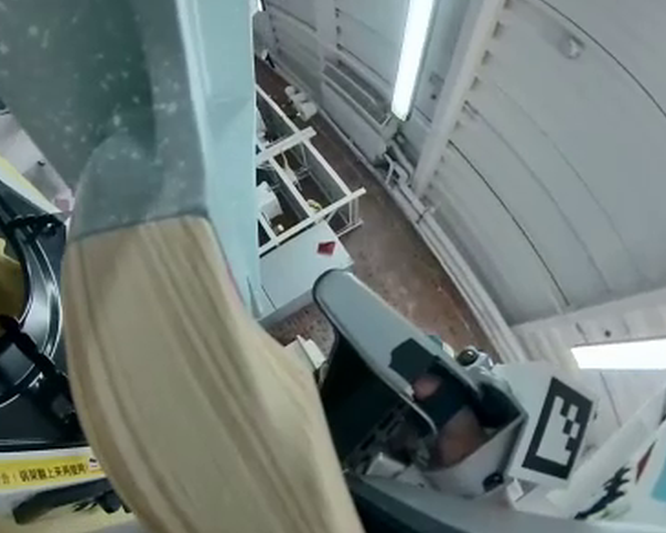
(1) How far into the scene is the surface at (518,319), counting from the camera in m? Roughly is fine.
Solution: The surface at (518,319) appears at a camera distance of 2.7 m.
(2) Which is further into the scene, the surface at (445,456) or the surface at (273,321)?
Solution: Between the surface at (445,456) and the surface at (273,321), the one lying at greater depth is the surface at (273,321).
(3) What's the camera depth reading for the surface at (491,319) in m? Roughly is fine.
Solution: The distance from the camera to the surface at (491,319) is 2.7 m.
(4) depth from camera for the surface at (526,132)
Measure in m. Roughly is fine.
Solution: Looking through the camera, the surface at (526,132) is about 1.8 m away.
